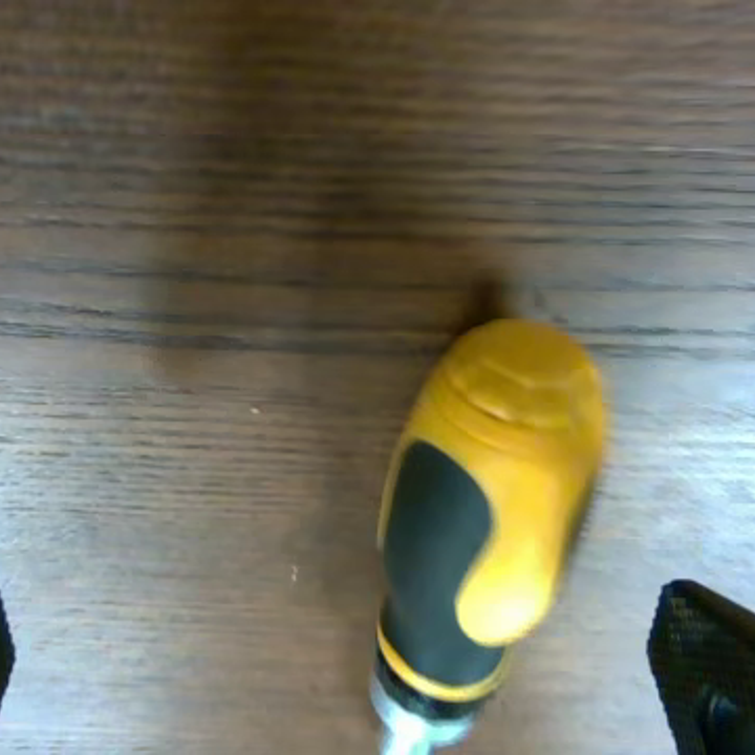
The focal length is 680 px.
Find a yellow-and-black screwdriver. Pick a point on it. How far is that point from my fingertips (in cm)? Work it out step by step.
Where the fingertips would meet: at (329, 620), depth ≈ 9.5 cm
Yellow-and-black screwdriver: at (498, 454), depth ≈ 8.8 cm
Forward = object depth - fingertip depth = 8.8 - 9.5 = -0.7 cm
Right of the fingertips ≈ 2.2 cm
Down from the fingertips ≈ -2.4 cm
Total distance = √(forward² + right² + down²) = √((-0.7)² + 2.2² + (-2.4)²) = 3.3 cm
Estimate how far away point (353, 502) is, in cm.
13.0
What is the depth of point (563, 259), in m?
0.10
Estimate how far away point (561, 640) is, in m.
0.15
